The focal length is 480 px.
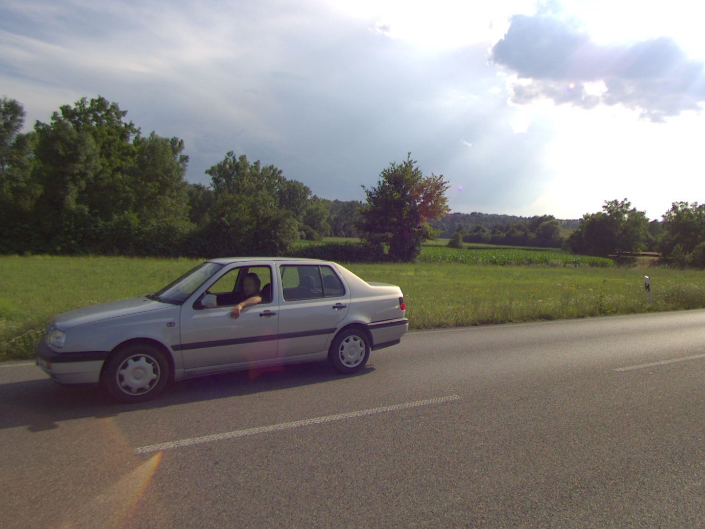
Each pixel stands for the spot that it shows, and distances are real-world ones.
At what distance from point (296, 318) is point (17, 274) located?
16031 millimetres

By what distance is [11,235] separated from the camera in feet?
115

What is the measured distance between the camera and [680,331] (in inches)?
388

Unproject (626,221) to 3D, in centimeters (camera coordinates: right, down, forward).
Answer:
(4368, -654, 7475)

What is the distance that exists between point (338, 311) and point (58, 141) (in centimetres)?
3853

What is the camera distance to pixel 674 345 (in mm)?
8080

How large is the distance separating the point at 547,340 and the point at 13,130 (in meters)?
44.8

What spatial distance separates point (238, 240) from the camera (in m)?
39.5

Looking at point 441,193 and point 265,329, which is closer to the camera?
point 265,329

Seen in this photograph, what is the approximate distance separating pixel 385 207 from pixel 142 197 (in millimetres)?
21010

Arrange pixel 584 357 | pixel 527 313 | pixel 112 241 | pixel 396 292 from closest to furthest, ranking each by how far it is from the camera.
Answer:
pixel 396 292 < pixel 584 357 < pixel 527 313 < pixel 112 241

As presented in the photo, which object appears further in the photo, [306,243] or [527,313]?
[306,243]

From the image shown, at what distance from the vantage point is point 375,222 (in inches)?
1668

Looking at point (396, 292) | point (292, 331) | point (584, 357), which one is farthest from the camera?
point (584, 357)

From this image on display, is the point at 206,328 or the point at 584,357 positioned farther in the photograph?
the point at 584,357

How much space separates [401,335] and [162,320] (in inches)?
119

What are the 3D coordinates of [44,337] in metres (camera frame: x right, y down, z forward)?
(-4.45, 1.02, 7.19)

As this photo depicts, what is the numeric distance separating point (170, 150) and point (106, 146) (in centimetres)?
1236

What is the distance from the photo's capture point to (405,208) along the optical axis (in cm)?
4581

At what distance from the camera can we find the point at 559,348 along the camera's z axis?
25.4ft

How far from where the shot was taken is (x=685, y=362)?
6.92 meters

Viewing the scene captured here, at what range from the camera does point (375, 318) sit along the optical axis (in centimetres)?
626

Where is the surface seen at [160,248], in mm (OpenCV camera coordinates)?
(-14615, -1172, 37499)
